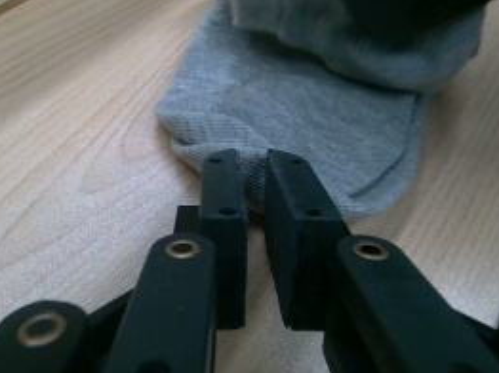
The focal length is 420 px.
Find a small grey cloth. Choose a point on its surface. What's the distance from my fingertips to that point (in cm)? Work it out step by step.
Where the fingertips would meet: at (246, 189), depth ≈ 11.4 cm
Small grey cloth: at (290, 86), depth ≈ 12.6 cm
Ahead = object depth - fingertip depth = 12.6 - 11.4 = 1.2 cm
Right of the fingertips ≈ 1.4 cm
Down from the fingertips ≈ -3.0 cm
Distance = √(ahead² + right² + down²) = √(1.2² + 1.4² + (-3.0)²) = 3.5 cm
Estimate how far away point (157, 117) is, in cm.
12.8
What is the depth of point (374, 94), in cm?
12.9
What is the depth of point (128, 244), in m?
0.109
